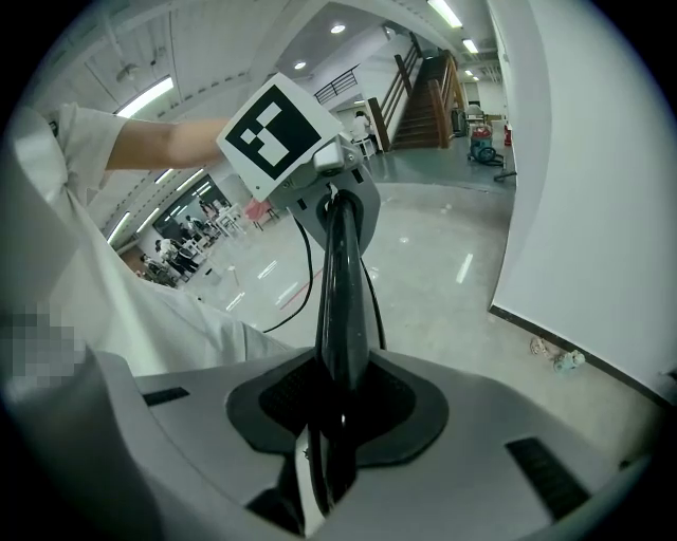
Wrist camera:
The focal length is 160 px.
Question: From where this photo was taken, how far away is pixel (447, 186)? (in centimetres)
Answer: 135.4

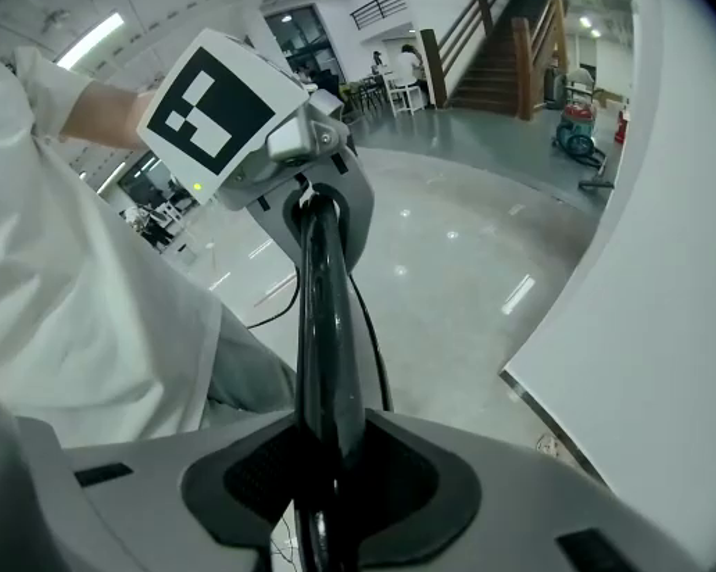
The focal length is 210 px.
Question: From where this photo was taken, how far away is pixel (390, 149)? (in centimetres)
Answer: 204.5

